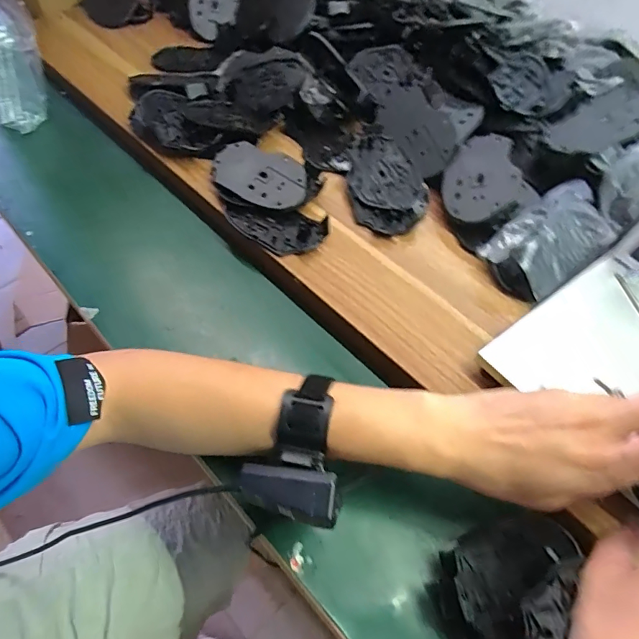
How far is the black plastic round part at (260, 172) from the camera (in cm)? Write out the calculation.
Edges: (213, 162), (307, 192)
Physical span ≈ 10.8 cm
Span in pixels = √((307 - 213)² + (192 - 162)²) = 99 px
Focal length ≈ 450 px
Depth = focal length × physical span / span in pixels = 450 × 10.8 / 99 = 49.1 cm
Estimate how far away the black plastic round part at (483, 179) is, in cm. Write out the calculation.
Edges: (443, 207), (521, 170)
Physical span ≈ 9.4 cm
Span in pixels = √((521 - 443)² + (207 - 170)²) = 86 px
Depth = focal length × physical span / span in pixels = 450 × 9.4 / 86 = 49.2 cm
